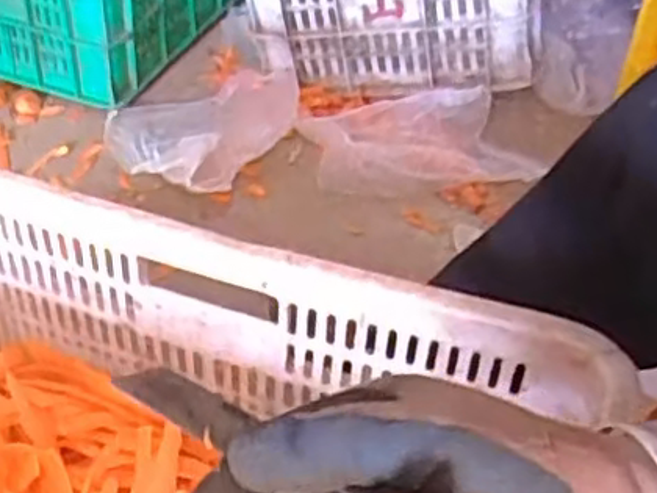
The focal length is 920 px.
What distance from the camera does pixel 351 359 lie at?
0.623 metres

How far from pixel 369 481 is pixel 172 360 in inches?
16.44

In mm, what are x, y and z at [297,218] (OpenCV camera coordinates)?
(-37, -32, 1025)

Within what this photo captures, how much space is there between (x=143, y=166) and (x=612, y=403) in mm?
656

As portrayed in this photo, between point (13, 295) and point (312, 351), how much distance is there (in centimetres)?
25.0

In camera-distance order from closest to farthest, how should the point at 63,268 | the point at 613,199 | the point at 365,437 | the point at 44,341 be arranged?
the point at 365,437
the point at 613,199
the point at 63,268
the point at 44,341

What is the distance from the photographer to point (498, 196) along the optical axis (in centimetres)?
104.8

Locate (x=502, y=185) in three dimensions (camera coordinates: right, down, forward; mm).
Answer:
(186, -69, 1053)

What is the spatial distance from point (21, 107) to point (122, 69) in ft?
0.477

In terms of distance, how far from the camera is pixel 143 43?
114.8 cm

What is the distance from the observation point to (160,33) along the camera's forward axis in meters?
1.177

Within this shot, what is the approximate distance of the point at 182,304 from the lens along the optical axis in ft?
2.099

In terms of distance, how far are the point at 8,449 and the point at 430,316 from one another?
1.014ft

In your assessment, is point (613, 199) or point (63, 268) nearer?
point (613, 199)

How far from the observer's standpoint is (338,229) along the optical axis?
102.6cm

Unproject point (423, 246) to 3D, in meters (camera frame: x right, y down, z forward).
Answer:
(0.097, -0.002, 1.019)

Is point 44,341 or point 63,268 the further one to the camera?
point 44,341

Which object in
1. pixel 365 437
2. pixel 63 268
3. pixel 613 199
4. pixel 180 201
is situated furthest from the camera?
pixel 180 201

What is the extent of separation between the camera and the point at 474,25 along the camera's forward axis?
3.453 feet

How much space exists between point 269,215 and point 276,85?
0.204 metres

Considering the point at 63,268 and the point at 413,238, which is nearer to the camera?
the point at 63,268

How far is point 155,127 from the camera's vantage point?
110.2cm

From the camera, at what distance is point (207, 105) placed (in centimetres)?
114.6
